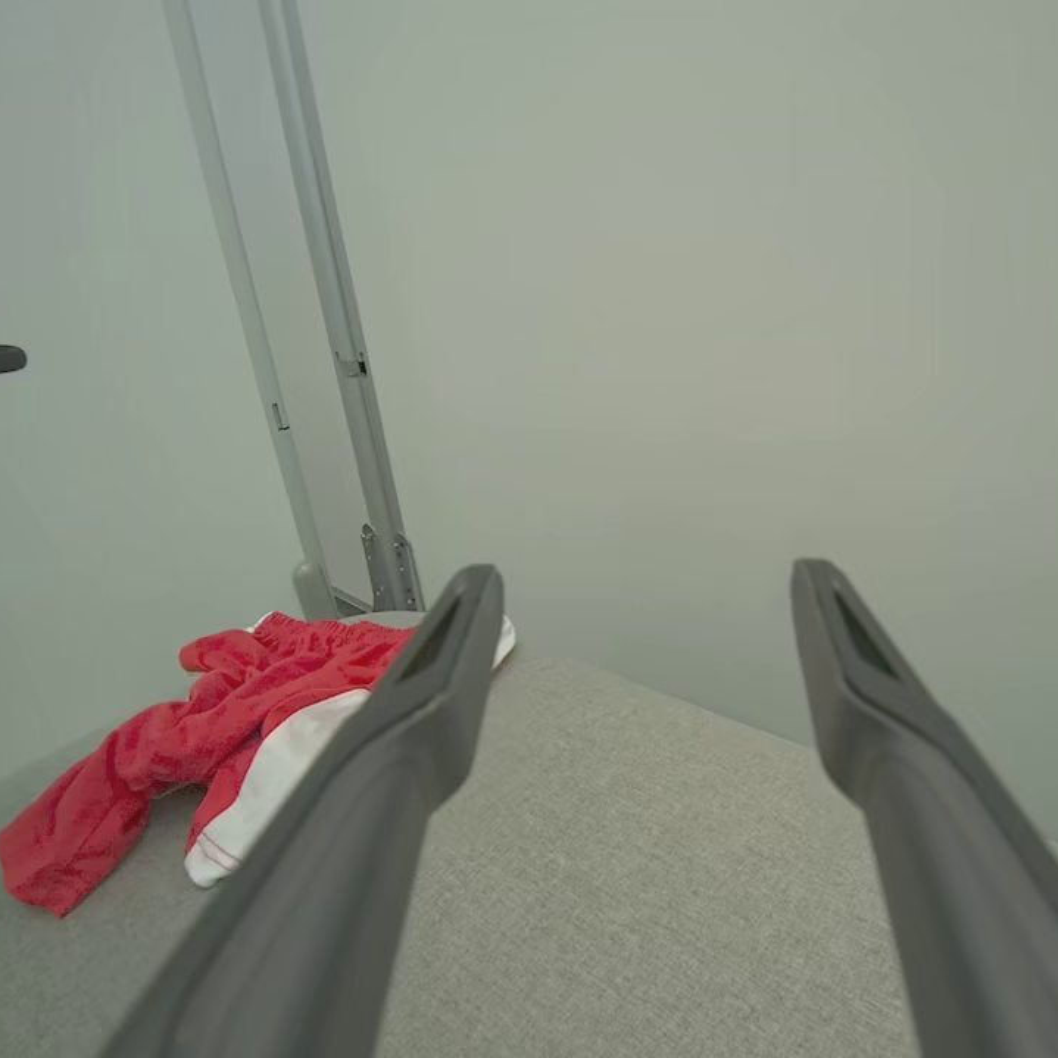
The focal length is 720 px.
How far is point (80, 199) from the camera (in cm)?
69.4
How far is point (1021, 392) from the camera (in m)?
0.524
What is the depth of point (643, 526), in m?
0.785
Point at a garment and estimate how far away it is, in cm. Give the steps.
Position in the image: (283, 665)
Edge pixels: (19, 899), (328, 621)
Size in the image = √((328 − 19)² + (899 − 621)²) = 416 px
Real size ≈ 24.2 cm
Depth = focal length × real size / size in the image = 720 × 24.2 / 416 = 41.9 cm
